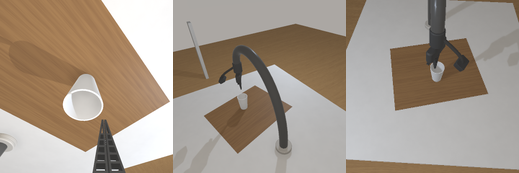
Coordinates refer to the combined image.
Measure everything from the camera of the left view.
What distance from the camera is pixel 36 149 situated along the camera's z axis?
42.1 cm

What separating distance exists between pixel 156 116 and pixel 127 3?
0.355m

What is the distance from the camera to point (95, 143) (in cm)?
38.9

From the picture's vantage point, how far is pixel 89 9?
0.183 metres

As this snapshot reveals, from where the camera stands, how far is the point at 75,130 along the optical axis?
35.5 cm

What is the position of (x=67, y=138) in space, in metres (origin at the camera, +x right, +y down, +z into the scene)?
(-0.077, 0.216, 0.380)

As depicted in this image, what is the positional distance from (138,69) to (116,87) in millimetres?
79

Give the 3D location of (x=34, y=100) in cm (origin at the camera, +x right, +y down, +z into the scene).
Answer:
(-15.9, 4.4, 29.6)

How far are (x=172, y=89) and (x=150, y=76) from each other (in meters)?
0.095

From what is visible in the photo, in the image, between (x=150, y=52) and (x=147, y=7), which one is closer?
(x=147, y=7)

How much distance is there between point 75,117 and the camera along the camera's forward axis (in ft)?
0.590

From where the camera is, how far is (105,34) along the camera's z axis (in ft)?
0.657

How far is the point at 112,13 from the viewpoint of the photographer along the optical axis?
7.18 inches

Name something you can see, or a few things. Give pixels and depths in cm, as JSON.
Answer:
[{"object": "cup", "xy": [83, 100], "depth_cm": 22.7}]

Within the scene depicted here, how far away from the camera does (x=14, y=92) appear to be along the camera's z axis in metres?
0.284

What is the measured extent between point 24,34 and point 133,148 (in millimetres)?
575
